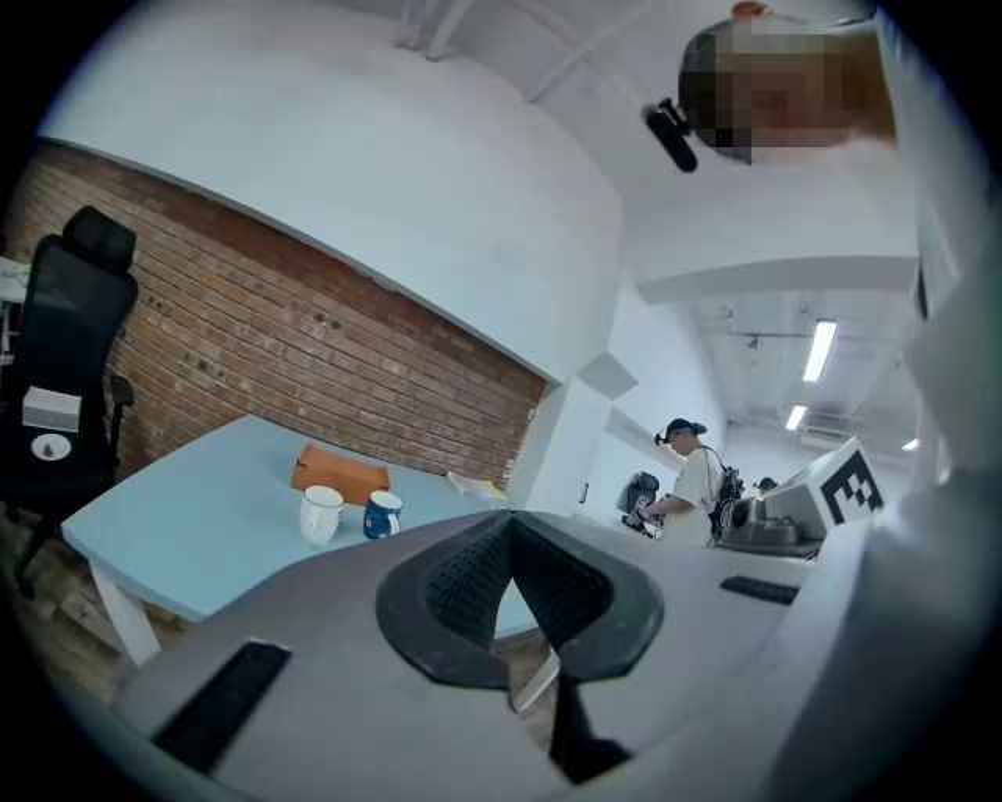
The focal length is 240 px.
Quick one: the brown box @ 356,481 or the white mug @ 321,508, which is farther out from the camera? brown box
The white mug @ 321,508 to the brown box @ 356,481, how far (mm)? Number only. 209
